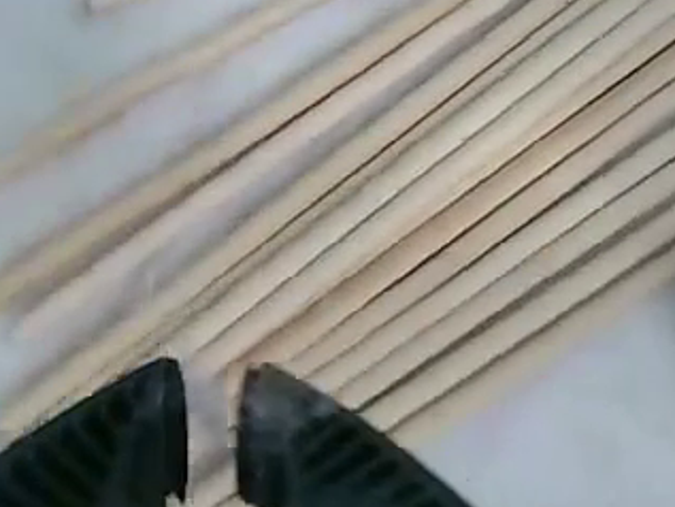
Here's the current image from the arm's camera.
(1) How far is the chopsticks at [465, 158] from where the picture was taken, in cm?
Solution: Its depth is about 20.5 cm.
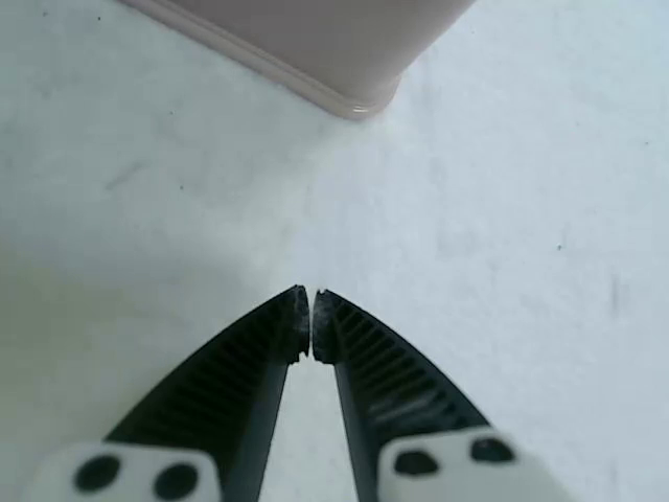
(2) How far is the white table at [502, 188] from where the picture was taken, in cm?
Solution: Its depth is about 19.8 cm.
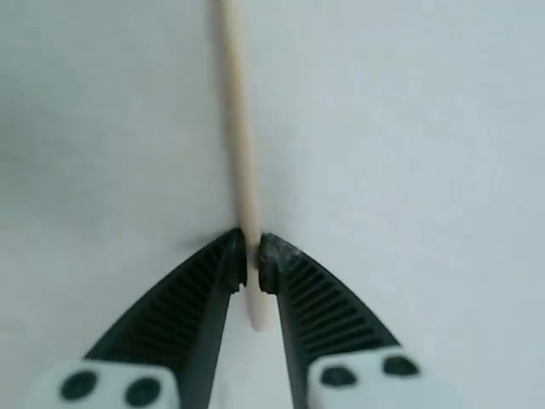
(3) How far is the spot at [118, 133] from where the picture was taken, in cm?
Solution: Its depth is about 11.5 cm.
